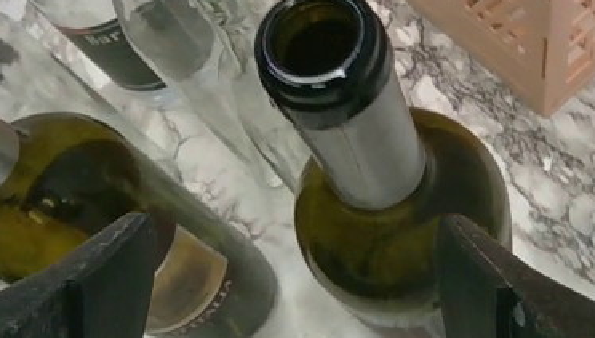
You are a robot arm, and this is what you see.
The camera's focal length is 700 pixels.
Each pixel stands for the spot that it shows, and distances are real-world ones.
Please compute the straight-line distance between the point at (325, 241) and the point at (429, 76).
267 mm
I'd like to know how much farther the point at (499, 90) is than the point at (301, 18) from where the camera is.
295 mm
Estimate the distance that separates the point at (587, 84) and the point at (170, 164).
283 mm
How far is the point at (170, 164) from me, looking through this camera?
492 mm
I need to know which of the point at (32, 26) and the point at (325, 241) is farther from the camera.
the point at (32, 26)
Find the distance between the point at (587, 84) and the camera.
425 mm
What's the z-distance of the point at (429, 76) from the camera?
459 mm
